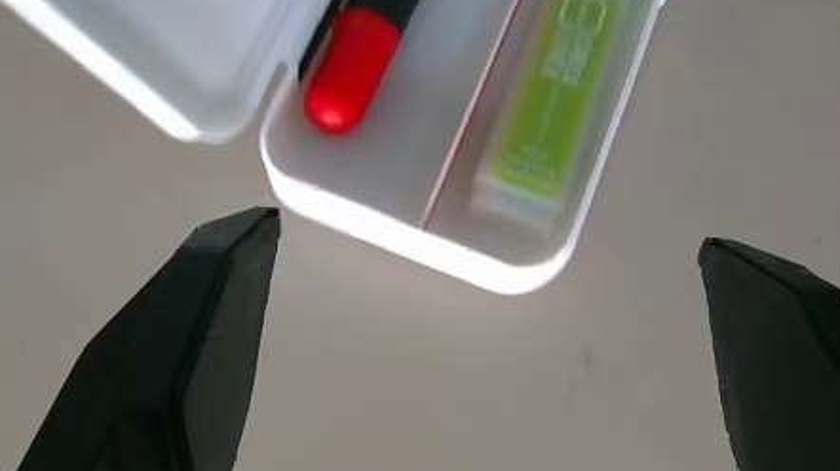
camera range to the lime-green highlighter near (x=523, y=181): 19.4 cm.
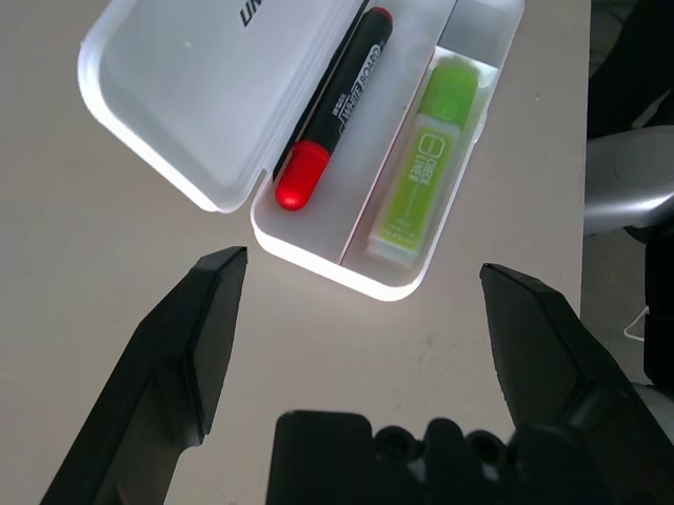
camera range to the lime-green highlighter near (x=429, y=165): 20.4 cm.
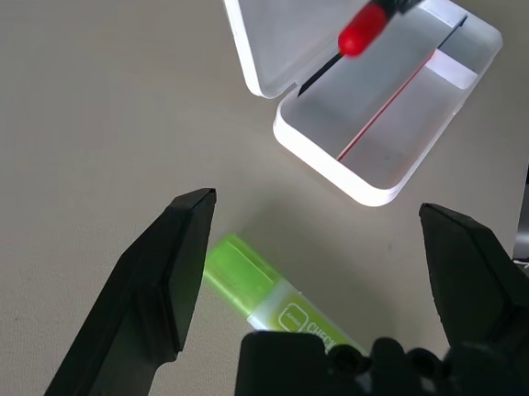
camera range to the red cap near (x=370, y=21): 12.6 cm.
